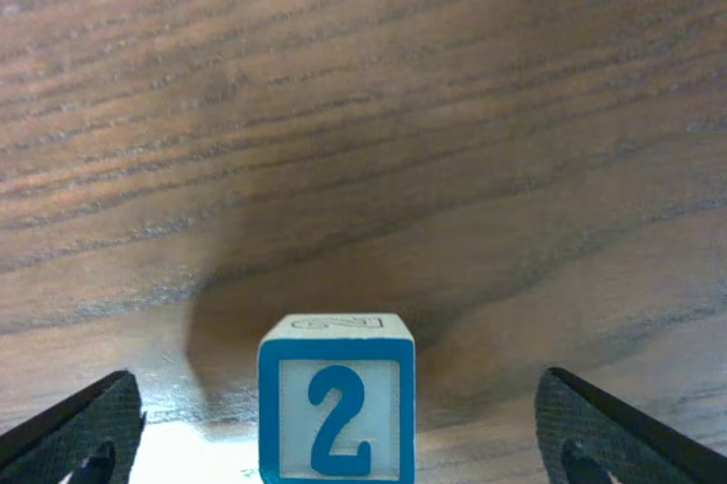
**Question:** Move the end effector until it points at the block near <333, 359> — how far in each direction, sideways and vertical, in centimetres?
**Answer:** Adjust 0.1 centimeters right and 1.8 centimeters up.

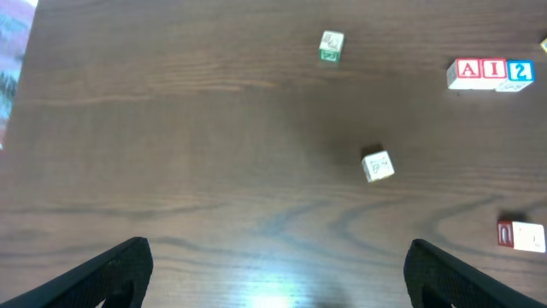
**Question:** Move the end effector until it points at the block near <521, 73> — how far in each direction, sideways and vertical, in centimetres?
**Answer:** Adjust 31.7 centimeters right and 1.1 centimeters up.

